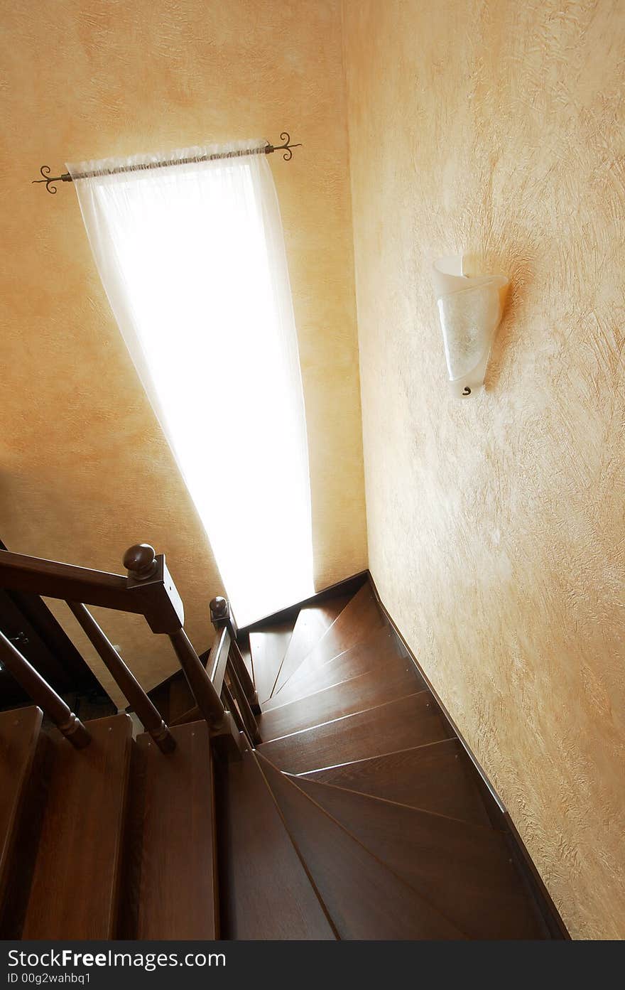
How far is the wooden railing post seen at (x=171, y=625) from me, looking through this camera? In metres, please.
1.86 m
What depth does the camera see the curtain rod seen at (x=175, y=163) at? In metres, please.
2.60 m
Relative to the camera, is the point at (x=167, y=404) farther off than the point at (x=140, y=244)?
yes
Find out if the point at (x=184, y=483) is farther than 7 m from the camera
no
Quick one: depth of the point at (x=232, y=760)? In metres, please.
2.13 m
